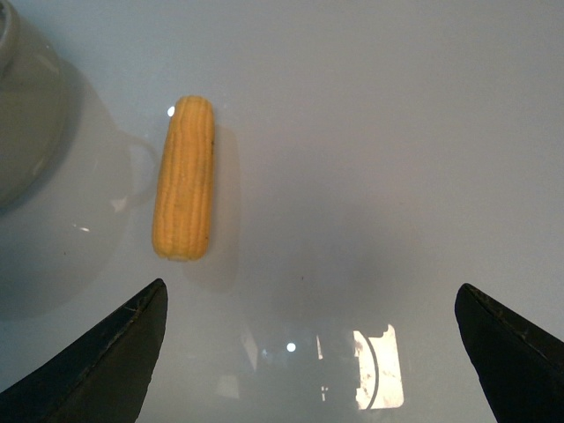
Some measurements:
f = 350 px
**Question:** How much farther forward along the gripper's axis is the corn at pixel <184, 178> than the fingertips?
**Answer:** 205 mm

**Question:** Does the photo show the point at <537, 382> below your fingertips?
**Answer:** Yes

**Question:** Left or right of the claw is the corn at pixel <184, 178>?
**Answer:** Left

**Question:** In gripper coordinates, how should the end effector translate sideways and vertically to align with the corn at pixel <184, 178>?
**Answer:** Left: 94 mm and down: 55 mm

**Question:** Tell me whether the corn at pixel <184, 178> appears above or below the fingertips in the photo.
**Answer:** Above

